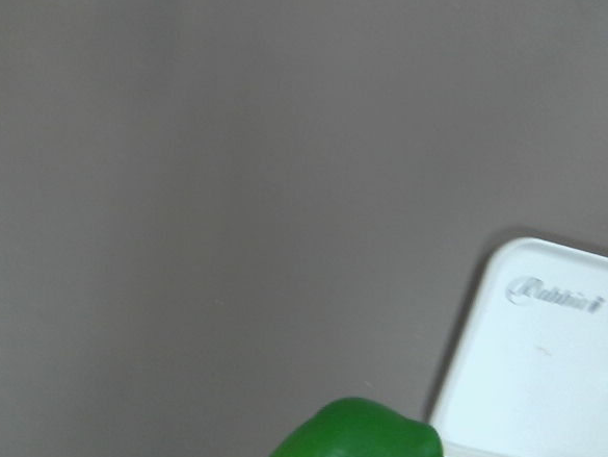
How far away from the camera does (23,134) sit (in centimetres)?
40.6

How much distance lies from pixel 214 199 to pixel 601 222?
13.46 inches

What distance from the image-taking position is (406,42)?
1.304 feet

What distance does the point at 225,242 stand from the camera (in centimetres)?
42.4

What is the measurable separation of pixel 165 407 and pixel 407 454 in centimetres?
35.9

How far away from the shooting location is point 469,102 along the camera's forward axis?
0.41 m

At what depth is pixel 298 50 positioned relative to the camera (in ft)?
1.30

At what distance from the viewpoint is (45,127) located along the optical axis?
1.329ft

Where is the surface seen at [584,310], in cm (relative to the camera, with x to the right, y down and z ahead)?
(25.7, 7.5, 43.9)

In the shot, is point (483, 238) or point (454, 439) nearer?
point (483, 238)

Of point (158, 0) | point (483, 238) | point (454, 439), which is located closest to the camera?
point (158, 0)

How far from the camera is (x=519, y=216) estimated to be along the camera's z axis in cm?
42.4

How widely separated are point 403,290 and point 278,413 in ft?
0.54

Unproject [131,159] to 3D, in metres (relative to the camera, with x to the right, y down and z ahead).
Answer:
(-0.146, -0.058, 0.411)

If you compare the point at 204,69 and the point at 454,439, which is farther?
the point at 454,439

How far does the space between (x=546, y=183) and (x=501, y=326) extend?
13.4 centimetres

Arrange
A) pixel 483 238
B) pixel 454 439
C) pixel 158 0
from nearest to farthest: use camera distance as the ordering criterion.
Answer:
pixel 158 0, pixel 483 238, pixel 454 439

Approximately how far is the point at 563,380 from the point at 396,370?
15.9cm

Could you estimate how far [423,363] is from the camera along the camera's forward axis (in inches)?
17.59

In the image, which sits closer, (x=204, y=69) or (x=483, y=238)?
(x=204, y=69)

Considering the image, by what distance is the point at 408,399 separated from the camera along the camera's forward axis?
0.45 metres

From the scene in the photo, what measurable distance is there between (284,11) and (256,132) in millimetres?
99

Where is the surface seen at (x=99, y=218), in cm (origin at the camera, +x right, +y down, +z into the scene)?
(-17.6, -0.9, 41.9)
